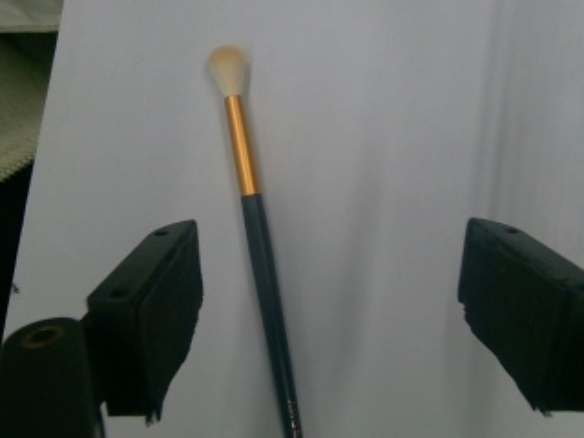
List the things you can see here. A makeup brush, a white surface, two black gripper fingers and some fabric at the left edge.
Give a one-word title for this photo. Brush
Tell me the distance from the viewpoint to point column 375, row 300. 14.2 centimetres.
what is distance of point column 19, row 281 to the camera 14.3 centimetres.
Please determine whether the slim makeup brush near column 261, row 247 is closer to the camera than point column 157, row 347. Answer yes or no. No.
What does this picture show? A slim makeup brush with pale bristles lies on a white surface between two dark gripper fingers.
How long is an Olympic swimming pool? 50 metres
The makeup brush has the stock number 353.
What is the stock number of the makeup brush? The makeup brush's stock number is 353.
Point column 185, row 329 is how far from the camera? 8.6 centimetres.
